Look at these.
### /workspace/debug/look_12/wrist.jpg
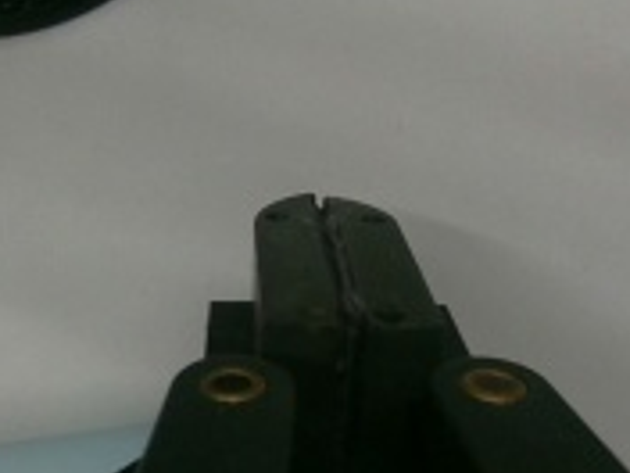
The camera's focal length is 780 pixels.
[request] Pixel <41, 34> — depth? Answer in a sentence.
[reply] It's roughly 14.0 cm from the lens.
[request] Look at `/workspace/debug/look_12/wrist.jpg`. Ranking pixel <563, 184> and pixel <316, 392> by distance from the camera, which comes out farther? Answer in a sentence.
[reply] Pixel <563, 184>, it's more distant.
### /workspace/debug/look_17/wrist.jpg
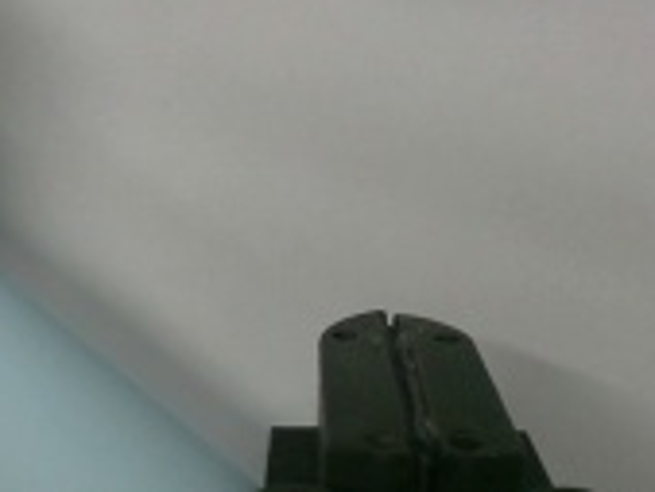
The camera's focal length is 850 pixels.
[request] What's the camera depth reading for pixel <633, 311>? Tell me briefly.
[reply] Depth: 12.2 cm.
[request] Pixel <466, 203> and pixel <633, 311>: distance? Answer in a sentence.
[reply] It's about 3.0 cm.
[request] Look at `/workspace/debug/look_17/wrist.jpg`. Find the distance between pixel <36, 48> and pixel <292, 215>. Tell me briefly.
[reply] Roughly 6.7 cm in a straight line.
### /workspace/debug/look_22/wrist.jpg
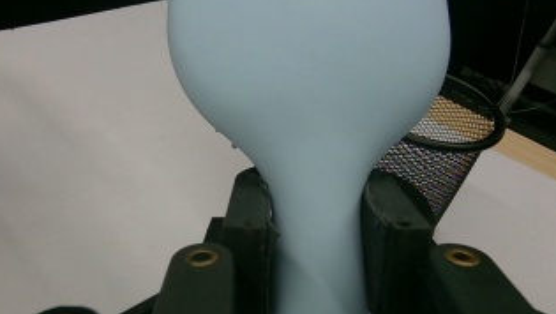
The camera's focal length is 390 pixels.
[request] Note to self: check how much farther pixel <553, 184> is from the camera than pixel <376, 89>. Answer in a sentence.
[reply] Pixel <553, 184> is farther by 26.7 cm.
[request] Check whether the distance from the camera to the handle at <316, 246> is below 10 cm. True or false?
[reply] true
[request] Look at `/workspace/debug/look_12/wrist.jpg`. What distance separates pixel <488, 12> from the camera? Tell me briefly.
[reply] About 14.0 cm from the camera.
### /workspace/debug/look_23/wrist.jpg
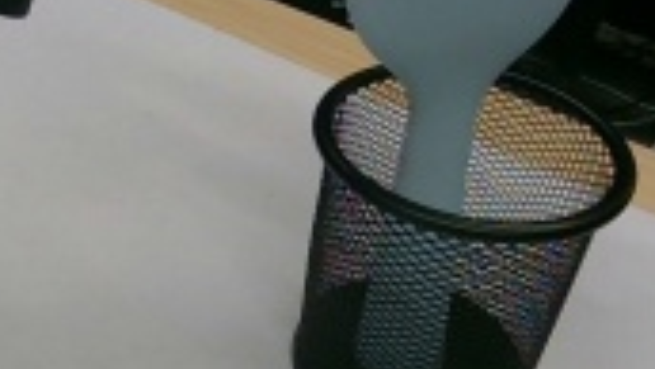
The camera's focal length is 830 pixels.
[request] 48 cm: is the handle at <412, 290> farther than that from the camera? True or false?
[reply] false
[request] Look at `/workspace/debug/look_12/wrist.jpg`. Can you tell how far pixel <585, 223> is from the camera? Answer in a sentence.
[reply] It's roughly 12.7 cm from the lens.
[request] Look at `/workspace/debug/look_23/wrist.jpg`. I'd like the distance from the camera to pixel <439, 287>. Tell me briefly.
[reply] About 22.4 cm.
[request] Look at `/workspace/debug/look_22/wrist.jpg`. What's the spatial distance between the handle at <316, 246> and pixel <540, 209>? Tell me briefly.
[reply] ~31.6 cm
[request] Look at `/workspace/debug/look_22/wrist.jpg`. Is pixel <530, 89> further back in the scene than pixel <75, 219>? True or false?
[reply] true
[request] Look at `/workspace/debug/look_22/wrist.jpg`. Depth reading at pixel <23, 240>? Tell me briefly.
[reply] Roughly 22.9 cm from the viewpoint.
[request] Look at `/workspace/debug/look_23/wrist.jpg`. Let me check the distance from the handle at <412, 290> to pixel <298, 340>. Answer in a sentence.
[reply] It's about 7.1 cm.
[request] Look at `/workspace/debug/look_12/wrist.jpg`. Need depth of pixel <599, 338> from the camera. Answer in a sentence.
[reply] It's roughly 12.2 cm from the lens.
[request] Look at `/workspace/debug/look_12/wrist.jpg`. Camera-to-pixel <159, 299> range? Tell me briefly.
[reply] Around 12.4 cm.
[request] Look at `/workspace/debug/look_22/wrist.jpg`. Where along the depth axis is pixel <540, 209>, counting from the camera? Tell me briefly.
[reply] Close to 31.2 cm.
